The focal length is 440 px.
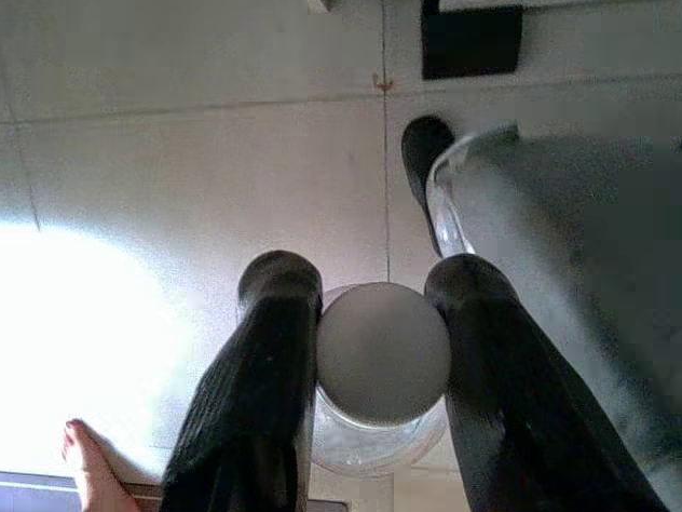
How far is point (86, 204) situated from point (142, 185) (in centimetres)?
10.9

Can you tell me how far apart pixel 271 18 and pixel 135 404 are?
66.6 cm

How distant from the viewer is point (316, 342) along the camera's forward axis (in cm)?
8.2

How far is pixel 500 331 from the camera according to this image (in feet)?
0.228

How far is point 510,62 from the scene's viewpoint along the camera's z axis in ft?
1.701

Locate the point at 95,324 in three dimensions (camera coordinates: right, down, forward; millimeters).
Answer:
(-419, 117, 753)

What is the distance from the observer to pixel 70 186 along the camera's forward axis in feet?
2.302

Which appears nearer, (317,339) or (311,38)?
(317,339)

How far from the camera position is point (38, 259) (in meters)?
0.748

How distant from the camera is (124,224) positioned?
69.8 cm

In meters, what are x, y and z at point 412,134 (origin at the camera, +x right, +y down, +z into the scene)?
(0.092, -0.156, 0.565)

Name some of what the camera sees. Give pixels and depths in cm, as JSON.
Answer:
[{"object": "tiled floor", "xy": [190, 172], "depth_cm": 65.5}]

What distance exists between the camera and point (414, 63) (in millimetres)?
564

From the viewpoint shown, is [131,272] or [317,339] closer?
[317,339]

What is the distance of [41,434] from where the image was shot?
84.1 centimetres

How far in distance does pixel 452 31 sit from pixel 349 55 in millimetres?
141

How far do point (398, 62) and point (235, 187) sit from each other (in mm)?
285

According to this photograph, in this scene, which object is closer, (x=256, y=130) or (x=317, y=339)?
(x=317, y=339)
